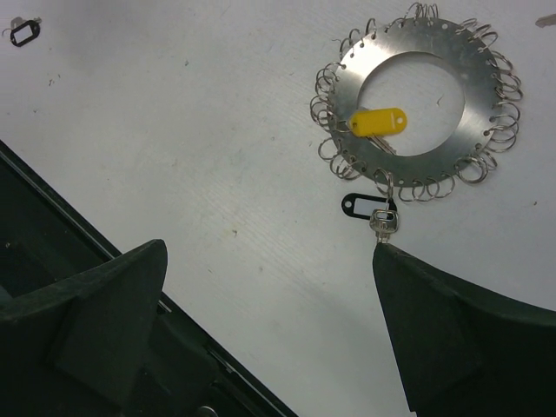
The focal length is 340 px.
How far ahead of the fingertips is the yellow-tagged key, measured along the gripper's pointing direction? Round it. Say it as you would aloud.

Seventeen centimetres

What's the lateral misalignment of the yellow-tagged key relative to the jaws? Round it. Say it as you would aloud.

Right: nine centimetres

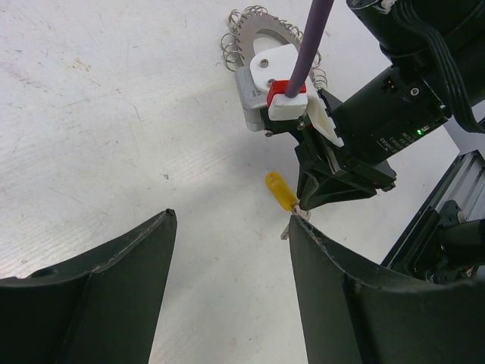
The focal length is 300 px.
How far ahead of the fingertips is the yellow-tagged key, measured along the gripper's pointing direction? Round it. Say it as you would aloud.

Thirteen centimetres

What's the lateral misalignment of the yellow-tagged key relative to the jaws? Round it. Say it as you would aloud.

Right: four centimetres

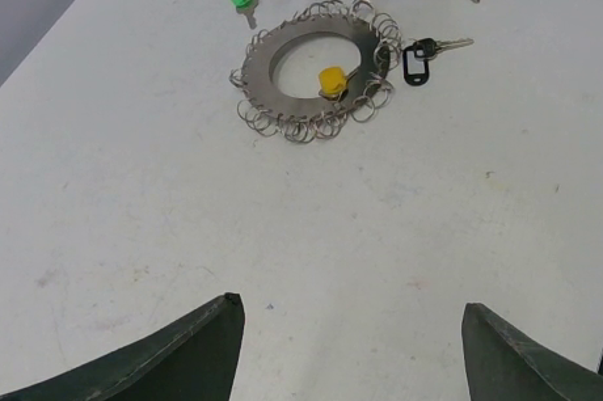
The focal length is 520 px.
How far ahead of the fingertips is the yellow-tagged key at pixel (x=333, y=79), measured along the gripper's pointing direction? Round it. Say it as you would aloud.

Thirty-three centimetres

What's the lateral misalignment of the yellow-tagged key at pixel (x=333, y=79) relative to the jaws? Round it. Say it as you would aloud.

Left: three centimetres

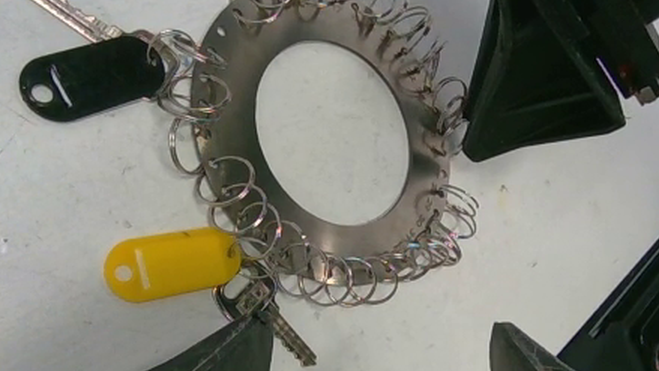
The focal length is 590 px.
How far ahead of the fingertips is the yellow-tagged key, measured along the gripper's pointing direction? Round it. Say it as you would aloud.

Five centimetres

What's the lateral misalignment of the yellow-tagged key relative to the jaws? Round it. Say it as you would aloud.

Left: seven centimetres

